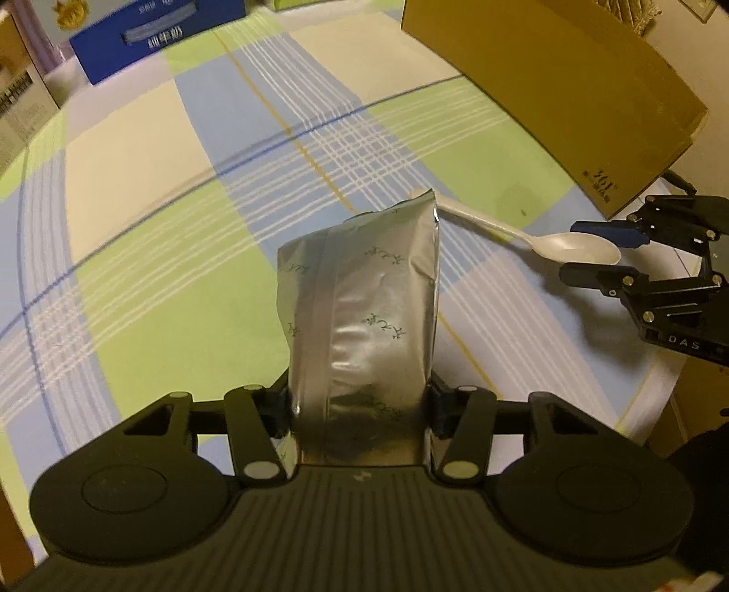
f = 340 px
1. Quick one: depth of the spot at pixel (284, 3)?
Looks like 32.2 centimetres.
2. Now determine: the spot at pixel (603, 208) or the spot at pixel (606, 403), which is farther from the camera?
I'd go with the spot at pixel (603, 208).
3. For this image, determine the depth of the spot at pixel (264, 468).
Close to 6.1 centimetres.
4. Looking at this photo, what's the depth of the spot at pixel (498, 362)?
Roughly 20.7 centimetres.
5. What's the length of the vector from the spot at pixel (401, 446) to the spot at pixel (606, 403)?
My estimate is 19.7 centimetres.
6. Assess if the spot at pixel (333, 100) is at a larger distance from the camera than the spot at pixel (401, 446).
yes
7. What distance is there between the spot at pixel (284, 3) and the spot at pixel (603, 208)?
Approximately 45.5 centimetres.
